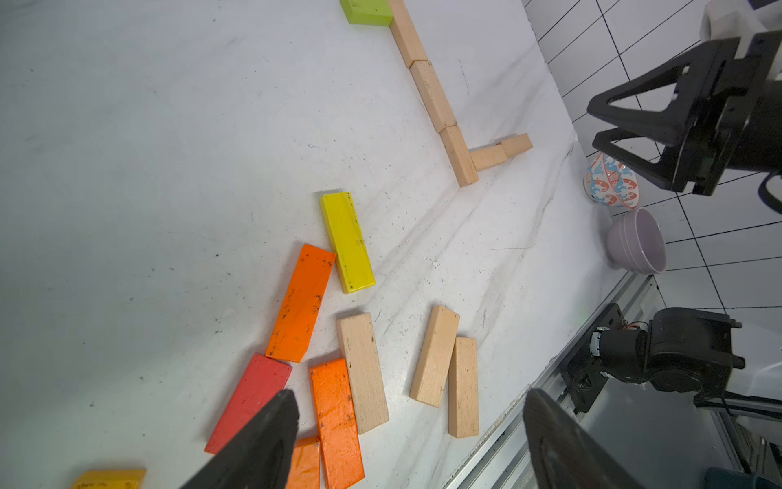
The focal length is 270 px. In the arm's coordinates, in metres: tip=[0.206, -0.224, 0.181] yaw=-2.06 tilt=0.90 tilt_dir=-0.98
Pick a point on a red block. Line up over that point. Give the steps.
Red block: pixel (267, 374)
Going straight down, the gripper lands at: (304, 362)
Gap right in the picture ~ -0.029 m
Gap up in the picture ~ -0.005 m
Picture right, in the arm's axes = (cos(yaw), sin(yaw)) = (cos(-2.06), sin(-2.06)) = (-0.470, -0.883)
Picture up, in the arm's axes = (-sin(yaw), cos(yaw)) = (0.883, -0.470)
Move = gap right * picture right + gap up * picture up = -0.029 * (-0.470, -0.883) + (-0.005) * (0.883, -0.470) = (0.009, 0.028) m
Target = tip + move = (0.206, -0.224) + (0.009, 0.028) = (0.215, -0.196) m
Distance to move = sqrt(0.009**2 + 0.028**2) = 0.029 m
Lined up before the move (within 0.02 m)? 0.029 >= 0.02, so no
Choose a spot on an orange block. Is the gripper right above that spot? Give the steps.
Orange block: pixel (289, 343)
Going straight down, the gripper lands at: (304, 362)
Gap right in the picture ~ -0.016 m
Gap up in the picture ~ 0.014 m
Picture right, in the arm's axes = (cos(yaw), sin(yaw)) = (cos(-2.06), sin(-2.06)) = (-0.470, -0.883)
Picture up, in the arm's axes = (-sin(yaw), cos(yaw)) = (0.883, -0.470)
Move = gap right * picture right + gap up * picture up = -0.016 * (-0.470, -0.883) + 0.014 * (0.883, -0.470) = (0.020, 0.008) m
Target = tip + move = (0.206, -0.224) + (0.020, 0.008) = (0.226, -0.216) m
Distance to move = sqrt(0.020**2 + 0.008**2) = 0.022 m
Lined up (within 0.02 m)? 0.022 >= 0.02, so no
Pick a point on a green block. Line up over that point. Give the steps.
Green block: pixel (373, 17)
Going straight down, the gripper lands at: (304, 362)
Gap right in the picture ~ 0.040 m
Gap up in the picture ~ 0.370 m
Picture right, in the arm's axes = (cos(yaw), sin(yaw)) = (cos(-2.06), sin(-2.06)) = (-0.470, -0.883)
Picture up, in the arm's axes = (-sin(yaw), cos(yaw)) = (0.883, -0.470)
Move = gap right * picture right + gap up * picture up = 0.040 * (-0.470, -0.883) + 0.370 * (0.883, -0.470) = (0.308, -0.209) m
Target = tip + move = (0.206, -0.224) + (0.308, -0.209) = (0.514, -0.433) m
Distance to move = sqrt(0.308**2 + (-0.209)**2) = 0.372 m
Lined up before the move (within 0.02 m)? 0.372 >= 0.02, so no
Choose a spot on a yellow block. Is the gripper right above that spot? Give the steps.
Yellow block: pixel (346, 236)
Going straight down, the gripper lands at: (304, 362)
Gap right in the picture ~ 0.024 m
Gap up in the picture ~ 0.102 m
Picture right, in the arm's axes = (cos(yaw), sin(yaw)) = (cos(-2.06), sin(-2.06)) = (-0.470, -0.883)
Picture up, in the arm's axes = (-sin(yaw), cos(yaw)) = (0.883, -0.470)
Move = gap right * picture right + gap up * picture up = 0.024 * (-0.470, -0.883) + 0.102 * (0.883, -0.470) = (0.079, -0.069) m
Target = tip + move = (0.206, -0.224) + (0.079, -0.069) = (0.285, -0.293) m
Distance to move = sqrt(0.079**2 + (-0.069)**2) = 0.105 m
Lined up (within 0.02 m)? 0.105 >= 0.02, so no
